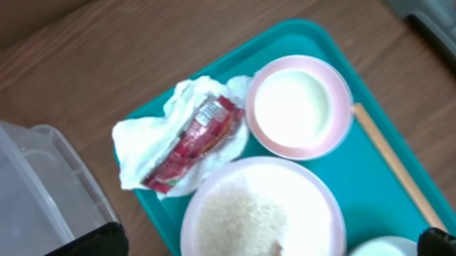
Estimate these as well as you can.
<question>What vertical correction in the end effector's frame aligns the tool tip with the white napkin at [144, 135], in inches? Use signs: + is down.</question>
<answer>3</answer>
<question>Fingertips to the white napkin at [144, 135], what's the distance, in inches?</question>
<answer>12</answer>
